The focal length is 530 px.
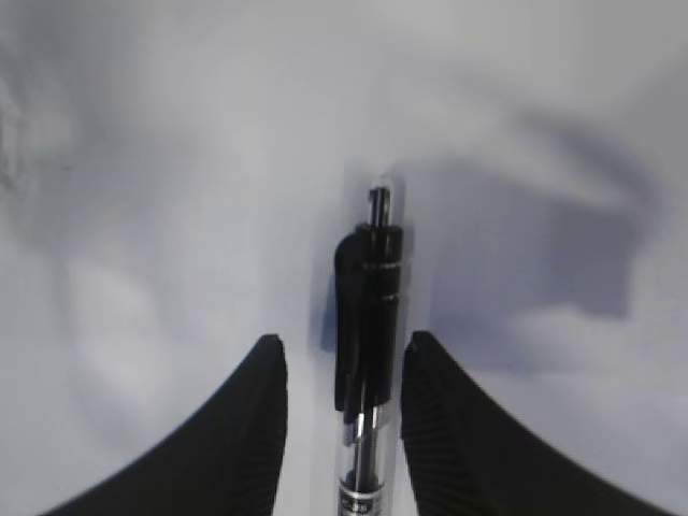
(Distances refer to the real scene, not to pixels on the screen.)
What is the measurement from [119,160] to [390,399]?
3.68 inches

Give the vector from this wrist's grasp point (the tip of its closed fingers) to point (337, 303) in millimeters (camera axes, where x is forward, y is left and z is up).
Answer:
(6, 1, 9)

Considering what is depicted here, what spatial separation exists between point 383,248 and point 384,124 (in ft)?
0.096

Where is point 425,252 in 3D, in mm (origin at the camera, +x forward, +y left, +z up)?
(127, -19, -3)

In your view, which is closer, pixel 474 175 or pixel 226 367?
pixel 474 175

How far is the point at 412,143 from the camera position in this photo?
123mm

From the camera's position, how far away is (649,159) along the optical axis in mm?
114

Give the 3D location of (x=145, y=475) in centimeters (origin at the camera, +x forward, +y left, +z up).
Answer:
(6.7, 2.5, -3.0)

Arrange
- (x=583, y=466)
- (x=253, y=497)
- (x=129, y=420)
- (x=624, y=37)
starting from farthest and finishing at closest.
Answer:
1. (x=129, y=420)
2. (x=583, y=466)
3. (x=624, y=37)
4. (x=253, y=497)

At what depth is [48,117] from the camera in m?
0.140

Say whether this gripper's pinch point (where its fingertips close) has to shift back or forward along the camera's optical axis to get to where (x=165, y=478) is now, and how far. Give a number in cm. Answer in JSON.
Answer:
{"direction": "back", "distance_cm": 5.5}

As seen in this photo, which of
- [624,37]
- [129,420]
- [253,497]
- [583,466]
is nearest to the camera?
[253,497]

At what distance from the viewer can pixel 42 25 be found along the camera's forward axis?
0.135m

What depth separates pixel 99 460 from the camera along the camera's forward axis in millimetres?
160

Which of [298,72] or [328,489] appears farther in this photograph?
[328,489]

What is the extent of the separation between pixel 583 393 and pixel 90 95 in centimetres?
14.3

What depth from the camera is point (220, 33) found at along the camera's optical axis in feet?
0.415

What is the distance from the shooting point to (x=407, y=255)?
0.129 metres

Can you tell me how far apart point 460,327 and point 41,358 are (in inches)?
4.77

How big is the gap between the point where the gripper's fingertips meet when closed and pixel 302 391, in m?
0.028

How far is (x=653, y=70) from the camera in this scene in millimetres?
111

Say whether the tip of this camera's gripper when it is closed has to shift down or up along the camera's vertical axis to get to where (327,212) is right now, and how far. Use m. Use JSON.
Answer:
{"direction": "up", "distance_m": 0.032}

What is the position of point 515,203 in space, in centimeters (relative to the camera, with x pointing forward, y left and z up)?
(12.1, -3.9, 0.8)

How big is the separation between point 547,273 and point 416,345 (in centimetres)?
3.9

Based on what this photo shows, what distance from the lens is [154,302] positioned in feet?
0.475

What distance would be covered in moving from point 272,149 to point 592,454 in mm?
108

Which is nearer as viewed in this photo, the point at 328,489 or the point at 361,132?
the point at 361,132
